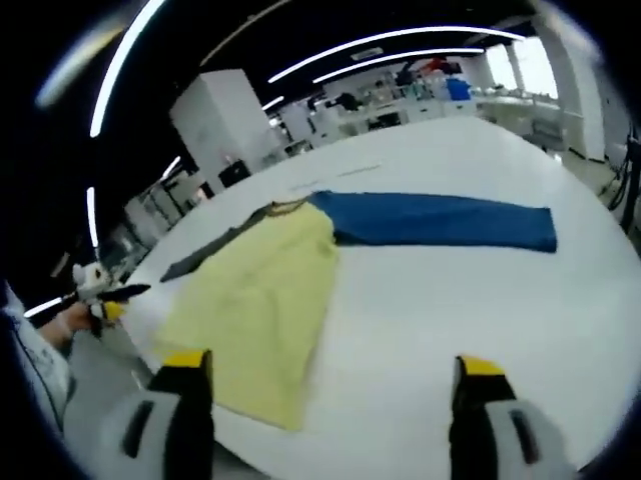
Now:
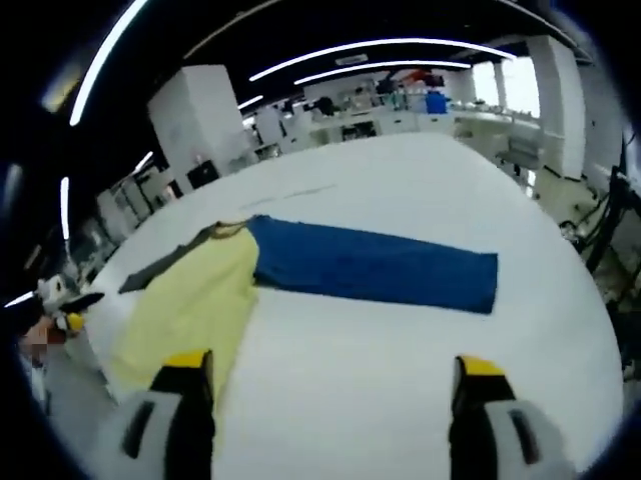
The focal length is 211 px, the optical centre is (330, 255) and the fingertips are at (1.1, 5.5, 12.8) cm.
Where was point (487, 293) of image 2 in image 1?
[548, 236]
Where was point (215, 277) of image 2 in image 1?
[283, 247]
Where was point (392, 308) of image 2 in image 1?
[472, 251]
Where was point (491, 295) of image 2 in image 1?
[552, 237]
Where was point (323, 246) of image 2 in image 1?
[396, 208]
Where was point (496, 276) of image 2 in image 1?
[552, 224]
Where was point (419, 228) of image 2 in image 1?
[475, 190]
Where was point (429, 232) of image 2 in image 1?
[484, 192]
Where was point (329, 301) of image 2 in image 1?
[416, 250]
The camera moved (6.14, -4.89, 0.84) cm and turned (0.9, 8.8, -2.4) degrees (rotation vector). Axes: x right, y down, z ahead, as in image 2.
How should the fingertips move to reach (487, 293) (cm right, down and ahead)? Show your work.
Same point in image 1: (548, 236)
Lens distortion: too large to triangulate
Estimated depth ≈ 16.4 cm
Right of the camera ≈ 15.5 cm
Down from the camera ≈ 3.7 cm
Offset = (right, down, depth) - fingertips = (15.5, 3.7, 16.4) - (1.1, 5.5, 12.8) = (14.4, -1.8, 3.6) cm
Between the fingers? no
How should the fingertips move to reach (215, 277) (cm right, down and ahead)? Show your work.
Same point in image 1: (283, 247)
Lens distortion: too large to triangulate
Estimated depth ≈ 29.5 cm
Right of the camera ≈ -18.0 cm
Down from the camera ≈ 3.4 cm
Offset = (right, down, depth) - fingertips = (-18.0, 3.4, 29.5) - (1.1, 5.5, 12.8) = (-19.1, -2.1, 16.7) cm
Between the fingers? no
